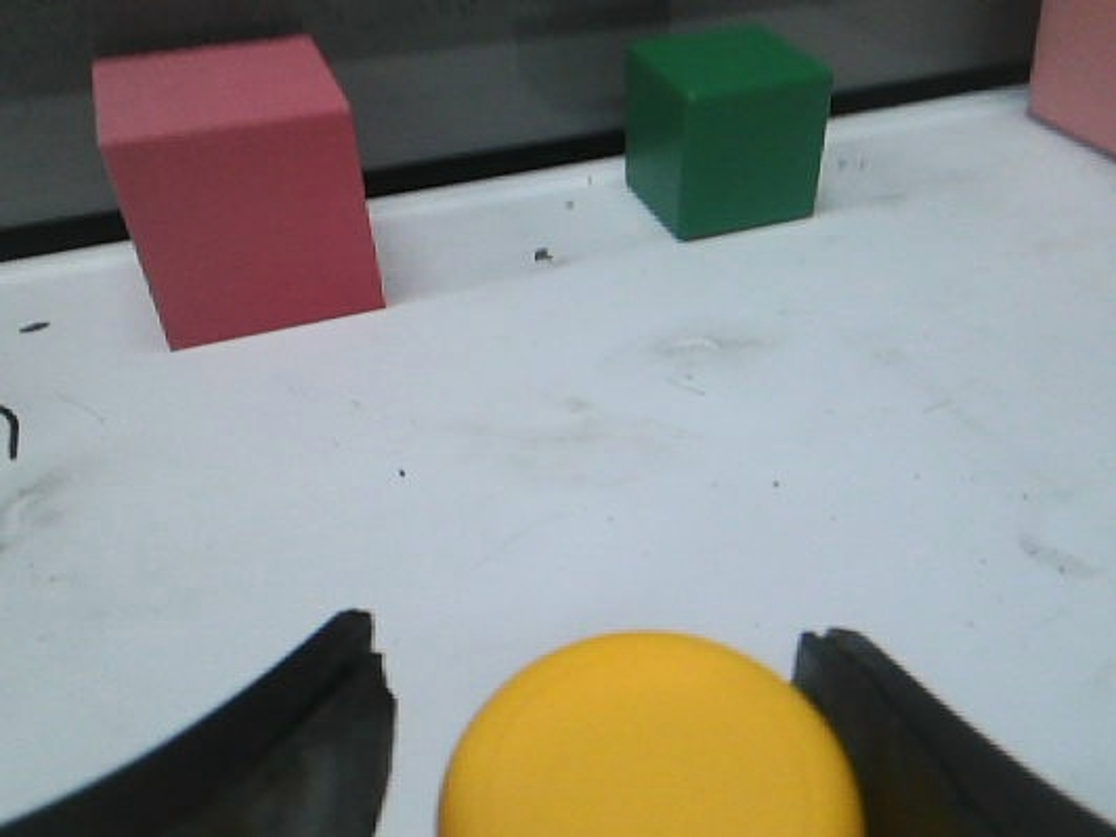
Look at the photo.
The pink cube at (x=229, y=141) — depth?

25.3cm.

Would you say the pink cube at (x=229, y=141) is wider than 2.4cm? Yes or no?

Yes.

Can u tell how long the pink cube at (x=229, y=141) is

8.1cm.

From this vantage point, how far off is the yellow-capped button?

9.0cm.

